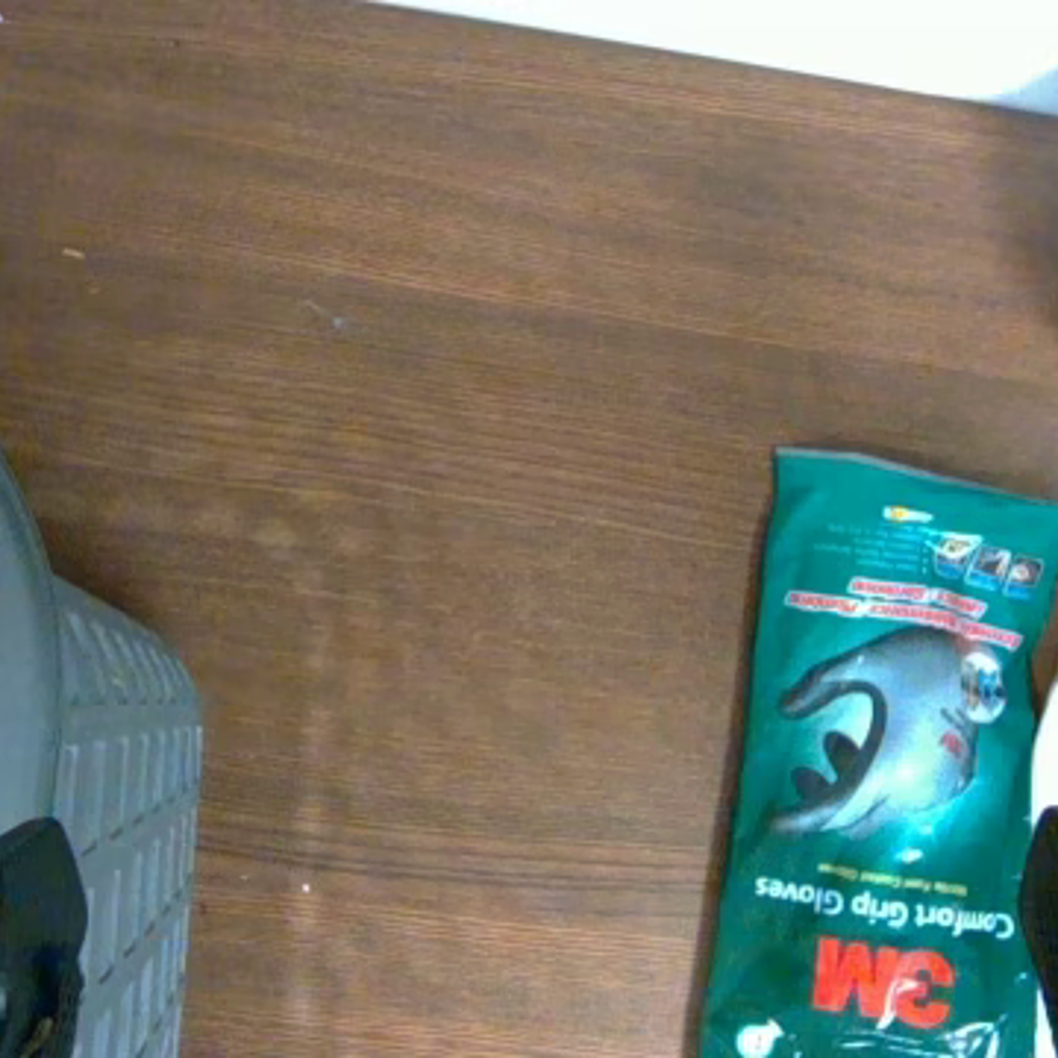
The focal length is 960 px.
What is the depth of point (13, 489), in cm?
15.7
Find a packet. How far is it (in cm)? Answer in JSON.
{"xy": [871, 965], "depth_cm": 40.3}
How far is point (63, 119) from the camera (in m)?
0.46
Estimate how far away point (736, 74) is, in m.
0.49
